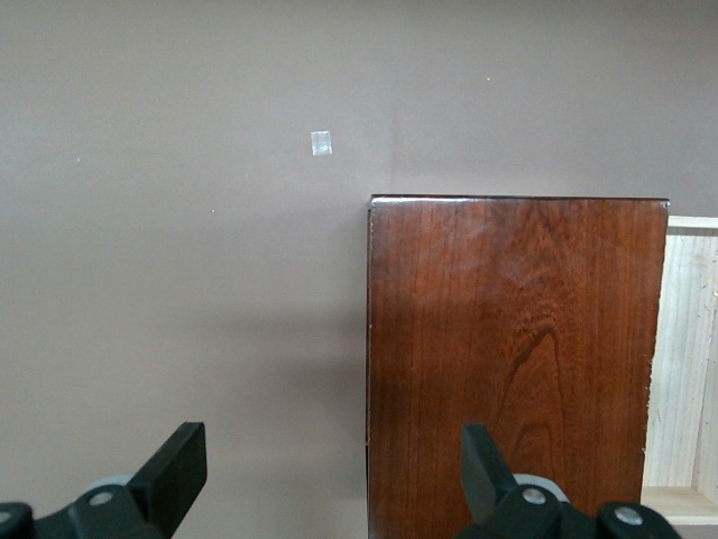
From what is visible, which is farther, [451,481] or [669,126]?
[669,126]

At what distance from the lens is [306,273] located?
572 millimetres

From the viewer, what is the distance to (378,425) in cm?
38.5

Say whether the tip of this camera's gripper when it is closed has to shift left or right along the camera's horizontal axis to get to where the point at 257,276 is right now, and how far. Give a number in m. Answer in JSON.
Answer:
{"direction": "left", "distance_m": 0.127}

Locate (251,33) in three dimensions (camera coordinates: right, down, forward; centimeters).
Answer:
(-13.7, -29.8, 53.3)

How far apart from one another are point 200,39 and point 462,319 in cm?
46.4

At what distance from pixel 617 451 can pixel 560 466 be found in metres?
0.05

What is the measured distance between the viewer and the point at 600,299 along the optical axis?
0.38 m

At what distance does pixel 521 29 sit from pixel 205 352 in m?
0.58

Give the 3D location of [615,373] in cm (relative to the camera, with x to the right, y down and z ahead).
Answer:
(22.6, 8.8, 38.5)

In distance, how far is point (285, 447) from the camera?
600 mm

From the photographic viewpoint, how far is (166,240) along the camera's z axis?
1.843 ft

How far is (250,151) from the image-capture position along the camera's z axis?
0.55m

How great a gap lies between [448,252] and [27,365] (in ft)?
1.90

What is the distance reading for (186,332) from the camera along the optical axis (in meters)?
0.58

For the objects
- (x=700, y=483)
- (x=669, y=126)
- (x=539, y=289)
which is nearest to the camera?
(x=539, y=289)

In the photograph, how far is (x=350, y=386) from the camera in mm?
591

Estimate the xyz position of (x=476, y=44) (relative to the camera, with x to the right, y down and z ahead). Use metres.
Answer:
(0.143, -0.289, 0.543)

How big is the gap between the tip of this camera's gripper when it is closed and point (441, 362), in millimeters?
229

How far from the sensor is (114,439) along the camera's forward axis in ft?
1.95

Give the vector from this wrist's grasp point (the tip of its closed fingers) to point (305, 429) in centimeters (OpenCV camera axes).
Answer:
(-6.8, 15.1, 43.3)

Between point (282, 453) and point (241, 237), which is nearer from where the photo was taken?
point (241, 237)

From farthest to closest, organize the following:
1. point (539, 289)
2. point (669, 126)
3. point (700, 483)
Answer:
point (669, 126) → point (700, 483) → point (539, 289)

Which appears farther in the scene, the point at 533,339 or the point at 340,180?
the point at 340,180

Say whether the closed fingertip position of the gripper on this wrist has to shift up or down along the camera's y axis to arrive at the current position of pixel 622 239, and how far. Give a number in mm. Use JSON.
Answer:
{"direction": "up", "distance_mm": 92}

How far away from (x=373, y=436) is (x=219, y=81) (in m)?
0.46

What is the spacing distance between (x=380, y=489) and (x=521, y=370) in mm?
166
